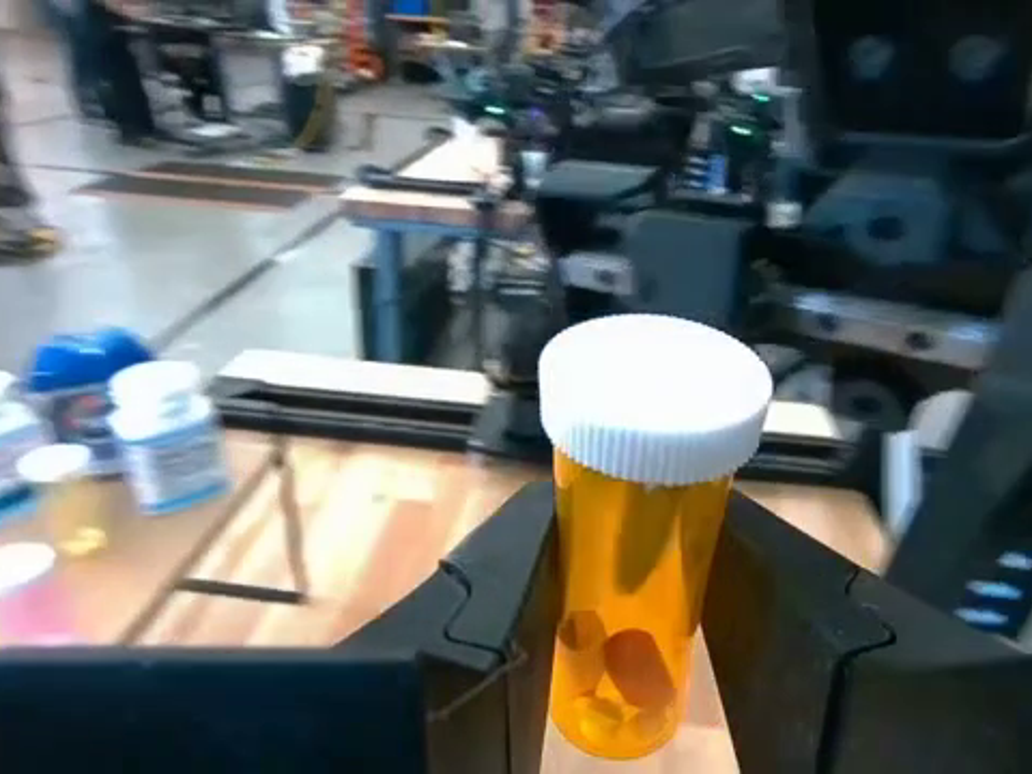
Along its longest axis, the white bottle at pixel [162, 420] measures 90 mm.
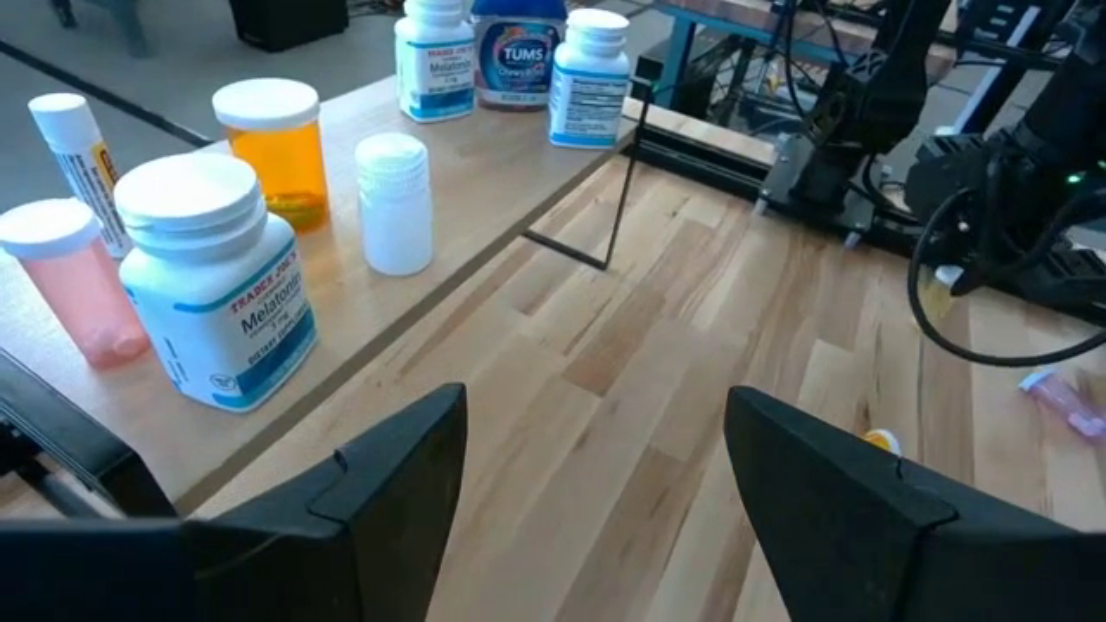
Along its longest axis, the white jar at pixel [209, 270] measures 88 mm.
